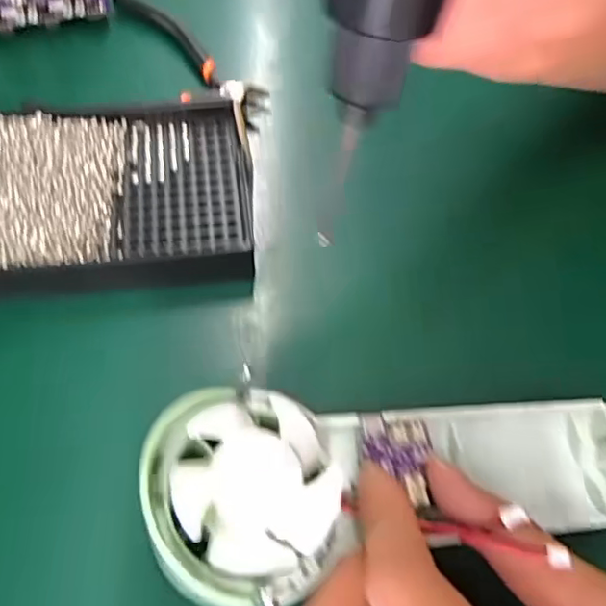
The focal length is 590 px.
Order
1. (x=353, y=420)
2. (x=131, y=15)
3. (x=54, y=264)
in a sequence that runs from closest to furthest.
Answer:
1. (x=353, y=420)
2. (x=54, y=264)
3. (x=131, y=15)

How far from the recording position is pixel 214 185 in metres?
0.27

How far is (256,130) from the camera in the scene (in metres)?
0.31

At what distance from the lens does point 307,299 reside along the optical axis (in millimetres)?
306

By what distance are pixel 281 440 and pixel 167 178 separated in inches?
5.59

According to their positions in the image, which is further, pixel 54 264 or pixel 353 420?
pixel 54 264

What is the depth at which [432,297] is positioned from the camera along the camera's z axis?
0.31 m

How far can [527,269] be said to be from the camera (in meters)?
0.32

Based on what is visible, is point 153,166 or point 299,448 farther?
point 153,166

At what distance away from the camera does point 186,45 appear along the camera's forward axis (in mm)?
329

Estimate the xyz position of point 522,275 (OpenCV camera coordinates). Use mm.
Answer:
(115, -15, 314)

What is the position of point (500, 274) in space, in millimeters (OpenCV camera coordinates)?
(103, -15, 314)

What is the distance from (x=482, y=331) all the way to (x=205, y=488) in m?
0.19

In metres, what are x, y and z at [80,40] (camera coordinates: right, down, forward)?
(-0.128, -0.150, 0.325)

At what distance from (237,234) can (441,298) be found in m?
0.12

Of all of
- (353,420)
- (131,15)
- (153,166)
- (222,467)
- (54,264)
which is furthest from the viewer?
(131,15)

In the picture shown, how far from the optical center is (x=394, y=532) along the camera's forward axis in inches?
6.47

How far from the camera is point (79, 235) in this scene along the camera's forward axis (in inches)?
9.64

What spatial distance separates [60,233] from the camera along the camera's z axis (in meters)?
0.24

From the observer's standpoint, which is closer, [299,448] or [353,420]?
[299,448]

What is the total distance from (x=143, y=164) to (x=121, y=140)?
0.02 m

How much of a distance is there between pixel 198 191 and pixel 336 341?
0.10 meters

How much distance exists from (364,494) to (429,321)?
14.1 centimetres
